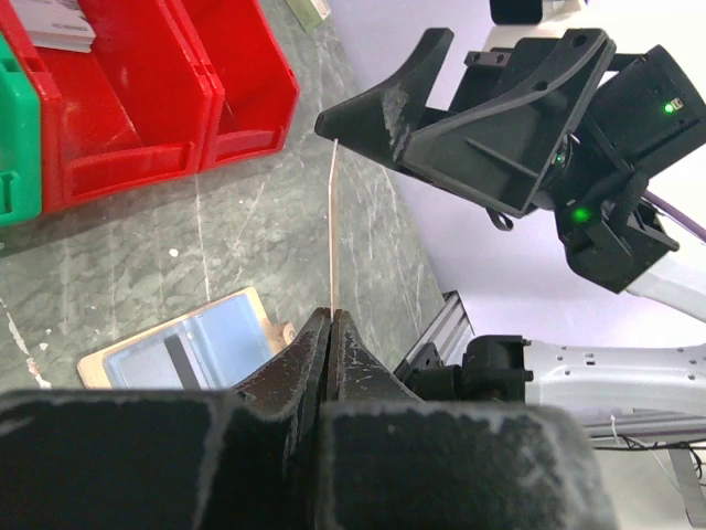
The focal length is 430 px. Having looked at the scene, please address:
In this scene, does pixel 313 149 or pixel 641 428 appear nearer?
pixel 313 149

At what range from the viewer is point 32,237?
25.3cm

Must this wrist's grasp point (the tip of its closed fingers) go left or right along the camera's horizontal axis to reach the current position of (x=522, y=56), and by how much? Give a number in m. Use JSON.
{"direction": "right", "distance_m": 0.097}

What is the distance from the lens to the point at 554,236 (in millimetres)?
710

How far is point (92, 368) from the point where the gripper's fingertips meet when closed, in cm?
18.8

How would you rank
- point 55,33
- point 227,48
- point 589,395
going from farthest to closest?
1. point 589,395
2. point 227,48
3. point 55,33

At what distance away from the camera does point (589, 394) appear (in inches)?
17.32

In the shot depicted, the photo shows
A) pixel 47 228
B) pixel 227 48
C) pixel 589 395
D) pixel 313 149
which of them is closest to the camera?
pixel 47 228

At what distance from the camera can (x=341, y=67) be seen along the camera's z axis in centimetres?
68.9

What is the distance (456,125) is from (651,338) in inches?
26.18

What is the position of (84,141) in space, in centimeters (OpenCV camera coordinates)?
(-18.4, -8.6, 29.4)

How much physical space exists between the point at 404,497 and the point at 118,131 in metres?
0.356

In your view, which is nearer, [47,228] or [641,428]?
[47,228]

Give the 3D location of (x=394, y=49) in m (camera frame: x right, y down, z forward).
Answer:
(0.074, -0.379, 0.744)

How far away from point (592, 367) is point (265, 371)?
44.9 centimetres

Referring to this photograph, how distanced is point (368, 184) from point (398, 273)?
0.139 m

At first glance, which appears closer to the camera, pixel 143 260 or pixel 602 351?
pixel 143 260

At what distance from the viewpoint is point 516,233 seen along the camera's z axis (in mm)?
735

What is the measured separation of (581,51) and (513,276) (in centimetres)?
58.6

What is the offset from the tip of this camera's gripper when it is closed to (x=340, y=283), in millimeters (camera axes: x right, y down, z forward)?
(-15, -1, 358)

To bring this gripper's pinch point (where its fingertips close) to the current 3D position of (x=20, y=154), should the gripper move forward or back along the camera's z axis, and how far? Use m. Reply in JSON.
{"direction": "forward", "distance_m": 0.055}

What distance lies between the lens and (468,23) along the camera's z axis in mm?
680

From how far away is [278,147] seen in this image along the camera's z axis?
0.422 m

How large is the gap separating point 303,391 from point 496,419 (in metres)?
0.051

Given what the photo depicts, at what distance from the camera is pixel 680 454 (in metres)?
0.690

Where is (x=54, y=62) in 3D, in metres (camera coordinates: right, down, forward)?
(-0.203, -0.140, 0.292)

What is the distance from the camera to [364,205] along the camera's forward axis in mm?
614
